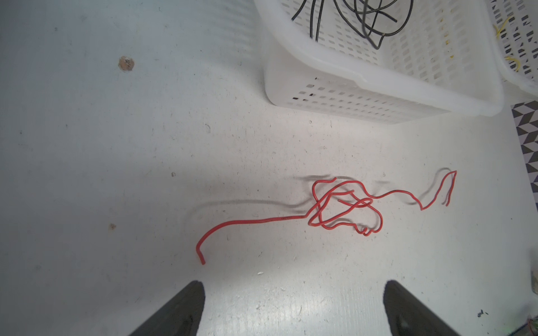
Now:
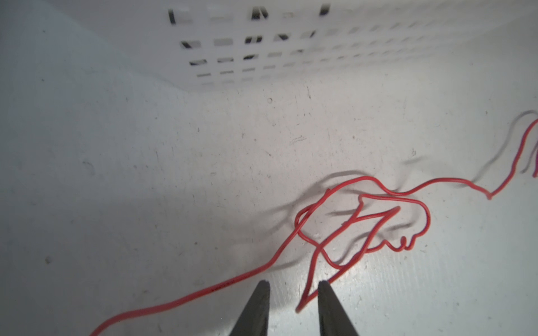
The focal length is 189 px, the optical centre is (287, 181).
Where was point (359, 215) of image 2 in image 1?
[350, 202]
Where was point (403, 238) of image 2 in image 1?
[374, 224]
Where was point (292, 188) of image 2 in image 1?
[316, 174]
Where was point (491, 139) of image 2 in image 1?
[427, 180]
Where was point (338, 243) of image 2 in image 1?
[337, 215]
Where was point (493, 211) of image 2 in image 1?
[427, 224]
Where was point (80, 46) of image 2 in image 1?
[216, 63]
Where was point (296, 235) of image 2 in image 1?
[314, 203]
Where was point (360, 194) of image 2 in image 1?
[352, 190]
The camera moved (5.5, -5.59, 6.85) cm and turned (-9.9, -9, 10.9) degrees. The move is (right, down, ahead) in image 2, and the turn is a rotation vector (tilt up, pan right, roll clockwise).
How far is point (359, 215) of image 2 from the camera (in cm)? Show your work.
Match in image 1: (350, 202)
Lens distortion: small
With the camera's turn undone = (350, 202) rotated by (9.9, 9, -10.9) degrees = (385, 154)
Shift in y = 154 − 215 = -61 px
Pixels from centre = 154 − 181 = -27 px
Depth = (focal length × move down − pixels from centre × move ahead) / shift = (189 × (-5.59) − (-27) × 6.85) / (-61) = (-1056.51 − (-184.95)) / (-61) = -871.56 / (-61) = 14.3 cm
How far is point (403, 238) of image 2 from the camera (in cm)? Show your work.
Match in image 1: (374, 224)
Lens distortion: small
With the camera's turn undone = (374, 224) rotated by (9.9, 9, -10.9) degrees = (415, 172)
Shift in y = 172 − 238 = -66 px
Pixels from centre = 172 − 181 = -9 px
Depth = (focal length × move down − pixels from centre × move ahead) / shift = (189 × (-5.59) − (-9) × 6.85) / (-66) = (-1056.51 − (-61.65)) / (-66) = -994.86 / (-66) = 15.1 cm
